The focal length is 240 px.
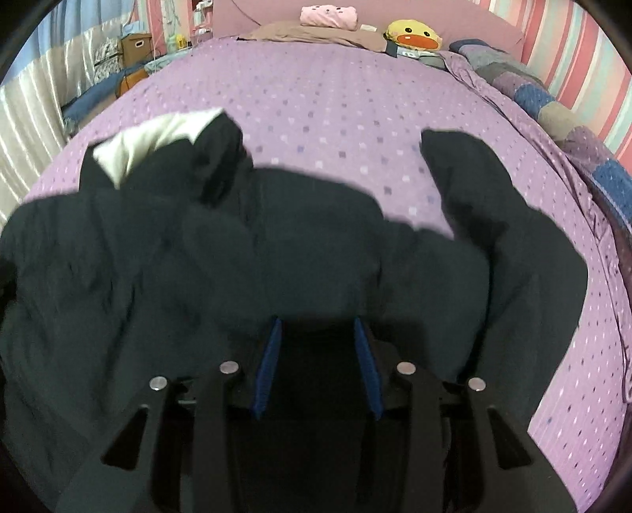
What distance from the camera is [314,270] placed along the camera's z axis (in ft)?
0.44

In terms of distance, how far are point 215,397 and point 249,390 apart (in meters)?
0.01

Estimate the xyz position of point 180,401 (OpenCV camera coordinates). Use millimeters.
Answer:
(-42, 47, 62)

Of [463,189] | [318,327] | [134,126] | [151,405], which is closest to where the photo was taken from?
[151,405]

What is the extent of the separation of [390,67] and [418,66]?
9.27 inches

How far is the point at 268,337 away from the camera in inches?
4.06

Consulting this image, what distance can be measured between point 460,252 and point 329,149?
0.636 ft

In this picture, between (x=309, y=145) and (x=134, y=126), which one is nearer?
(x=309, y=145)

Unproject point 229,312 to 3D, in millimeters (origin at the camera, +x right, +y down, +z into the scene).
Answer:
(-43, 29, 124)

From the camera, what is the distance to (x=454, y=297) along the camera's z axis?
0.465ft

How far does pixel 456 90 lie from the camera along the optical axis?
1.750 feet

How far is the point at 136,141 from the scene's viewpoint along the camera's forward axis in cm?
19.6

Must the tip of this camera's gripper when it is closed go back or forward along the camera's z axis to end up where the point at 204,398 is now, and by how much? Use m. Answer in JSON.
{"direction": "back", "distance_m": 0.068}

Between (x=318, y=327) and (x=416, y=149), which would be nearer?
(x=318, y=327)

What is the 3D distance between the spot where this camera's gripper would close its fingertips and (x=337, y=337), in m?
0.01

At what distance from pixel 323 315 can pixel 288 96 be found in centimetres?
39.7

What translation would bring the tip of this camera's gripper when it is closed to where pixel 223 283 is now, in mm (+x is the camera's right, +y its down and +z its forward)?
(-49, -23, 1)

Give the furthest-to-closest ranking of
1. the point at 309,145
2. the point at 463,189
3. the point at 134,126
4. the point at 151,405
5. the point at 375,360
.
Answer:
the point at 134,126, the point at 309,145, the point at 463,189, the point at 375,360, the point at 151,405

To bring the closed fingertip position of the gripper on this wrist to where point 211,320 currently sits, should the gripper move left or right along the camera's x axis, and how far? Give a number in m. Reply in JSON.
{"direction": "left", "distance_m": 0.055}

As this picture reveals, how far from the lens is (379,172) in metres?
0.26

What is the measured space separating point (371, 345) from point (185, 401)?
0.07 meters

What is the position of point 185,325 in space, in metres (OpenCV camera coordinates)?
(-0.068, 0.037, 0.118)

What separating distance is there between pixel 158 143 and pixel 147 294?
0.19 metres

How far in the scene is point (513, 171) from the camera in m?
0.31

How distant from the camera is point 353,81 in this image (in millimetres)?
429

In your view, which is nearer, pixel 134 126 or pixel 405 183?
pixel 405 183

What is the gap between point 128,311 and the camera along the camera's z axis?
0.11 meters
